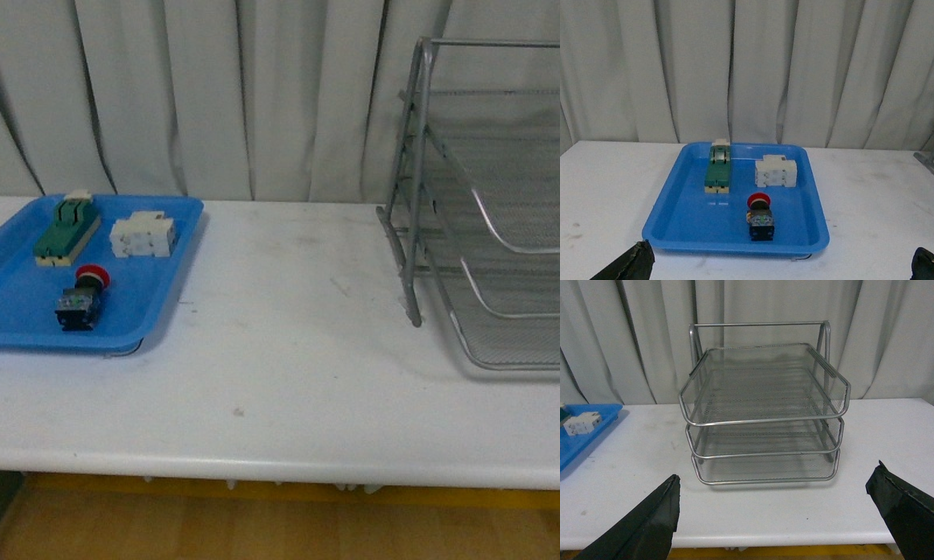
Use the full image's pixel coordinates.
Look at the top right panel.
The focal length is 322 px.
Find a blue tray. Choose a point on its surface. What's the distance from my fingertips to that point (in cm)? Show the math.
Where the fingertips would meet: pixel (776, 244), depth ≈ 10.2 cm
Blue tray: pixel (691, 216), depth ≈ 53.1 cm
Ahead = object depth - fingertip depth = 53.1 - 10.2 = 42.9 cm
Right of the fingertips ≈ -10.2 cm
Down from the fingertips ≈ 4.4 cm
Straight-line distance = √(ahead² + right² + down²) = √(42.9² + (-10.2)² + 4.4²) = 44.3 cm
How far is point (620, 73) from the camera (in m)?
0.66
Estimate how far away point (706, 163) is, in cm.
67.9
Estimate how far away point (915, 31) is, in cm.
58.9
